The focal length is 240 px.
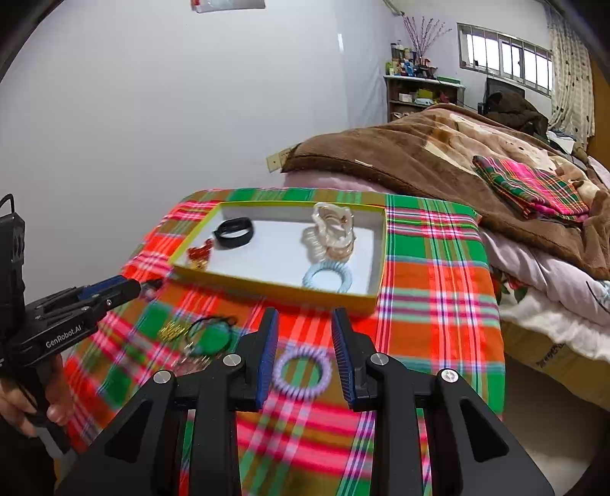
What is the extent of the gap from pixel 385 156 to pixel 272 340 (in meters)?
0.508

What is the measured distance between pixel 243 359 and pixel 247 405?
0.70 inches

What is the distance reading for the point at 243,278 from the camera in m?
0.247

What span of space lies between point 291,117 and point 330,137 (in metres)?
0.795

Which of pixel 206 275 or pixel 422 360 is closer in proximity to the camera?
pixel 422 360

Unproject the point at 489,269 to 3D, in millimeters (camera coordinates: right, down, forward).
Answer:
(364, 25, 352)

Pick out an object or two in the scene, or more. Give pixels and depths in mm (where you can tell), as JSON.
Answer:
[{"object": "light blue coil tie", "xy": [328, 277]}, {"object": "dark cord", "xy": [214, 338]}, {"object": "shallow yellow-edged box", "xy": [267, 284], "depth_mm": 241}, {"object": "black band", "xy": [233, 227]}, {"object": "purple coil hair tie", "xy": [303, 372]}, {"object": "bed", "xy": [458, 153], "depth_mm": 561}]

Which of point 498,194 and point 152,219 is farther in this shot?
point 152,219

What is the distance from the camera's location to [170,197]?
0.872m

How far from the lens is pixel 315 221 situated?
29.5cm

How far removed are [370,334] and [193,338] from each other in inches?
7.63

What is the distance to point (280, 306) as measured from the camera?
25.5cm

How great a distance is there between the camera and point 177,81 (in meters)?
0.642

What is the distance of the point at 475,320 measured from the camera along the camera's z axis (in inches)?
7.63

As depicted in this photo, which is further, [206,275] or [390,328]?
[206,275]

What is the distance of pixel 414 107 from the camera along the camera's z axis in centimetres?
170.3

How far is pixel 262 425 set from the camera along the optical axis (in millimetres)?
165

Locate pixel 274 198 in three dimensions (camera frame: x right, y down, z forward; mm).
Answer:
(-54, -109, 427)
